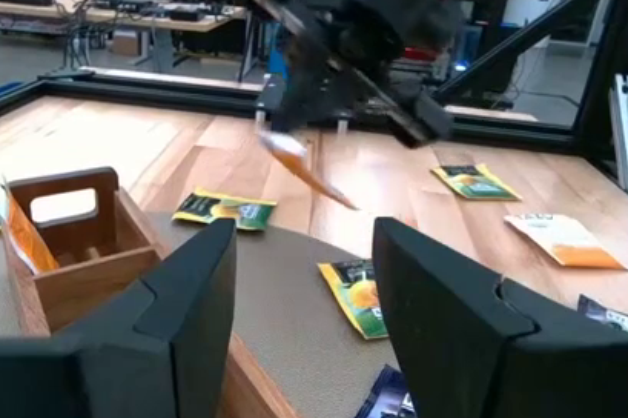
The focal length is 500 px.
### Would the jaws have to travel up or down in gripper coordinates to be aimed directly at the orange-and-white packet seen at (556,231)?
Down

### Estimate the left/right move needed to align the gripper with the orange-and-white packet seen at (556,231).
0.245 m right

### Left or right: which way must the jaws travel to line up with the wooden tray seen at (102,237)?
Left

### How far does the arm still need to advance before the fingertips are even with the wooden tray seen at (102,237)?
Approx. 0.200 m

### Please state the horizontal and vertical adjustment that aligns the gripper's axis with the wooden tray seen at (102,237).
0.119 m left, 0.111 m down

